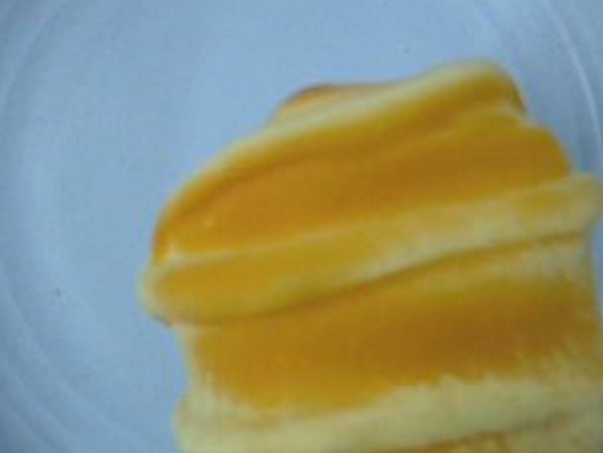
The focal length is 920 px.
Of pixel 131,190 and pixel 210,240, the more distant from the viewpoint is pixel 131,190.
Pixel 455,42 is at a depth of 23.4 cm.
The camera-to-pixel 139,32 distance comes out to 23.8 cm.
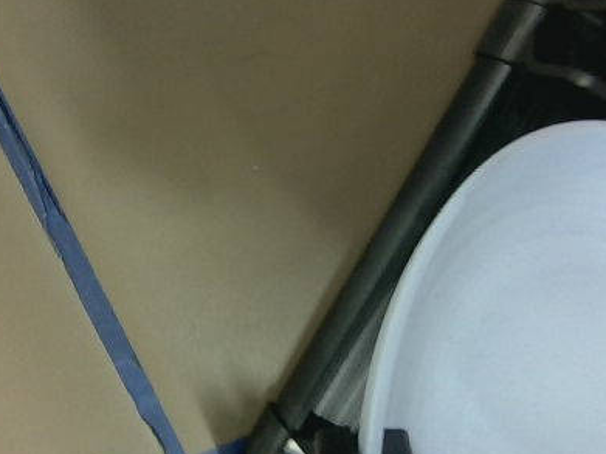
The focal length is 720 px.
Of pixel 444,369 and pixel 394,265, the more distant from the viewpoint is pixel 394,265.
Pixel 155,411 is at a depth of 30.1 cm.
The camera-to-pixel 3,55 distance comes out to 26.0 cm.
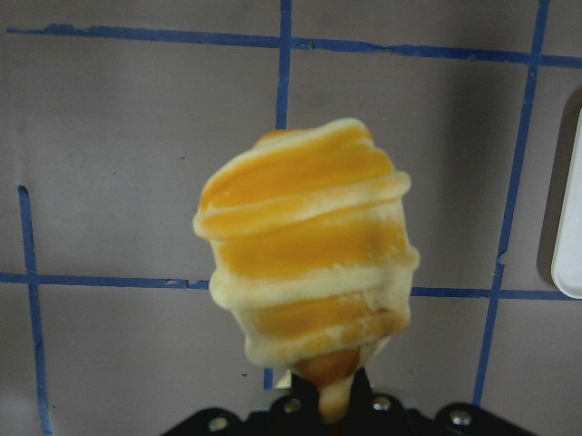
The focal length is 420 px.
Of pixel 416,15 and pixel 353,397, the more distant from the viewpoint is pixel 416,15.
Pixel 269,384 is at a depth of 47.0 cm.
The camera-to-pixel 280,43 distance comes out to 38.9 cm.
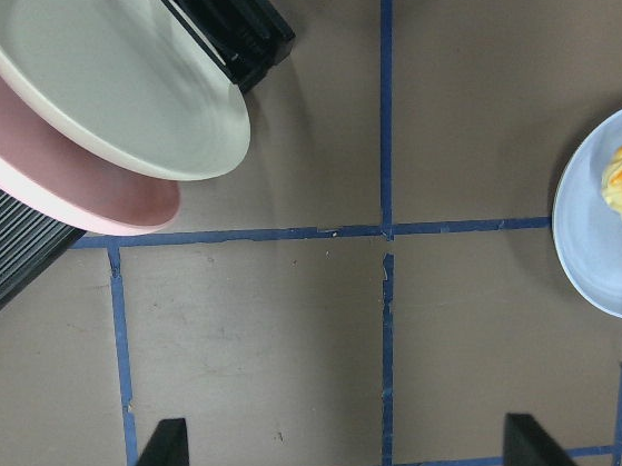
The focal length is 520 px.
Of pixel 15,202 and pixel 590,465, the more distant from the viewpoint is pixel 590,465.
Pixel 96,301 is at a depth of 44.6 cm.
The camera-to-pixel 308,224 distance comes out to 45.6 cm.
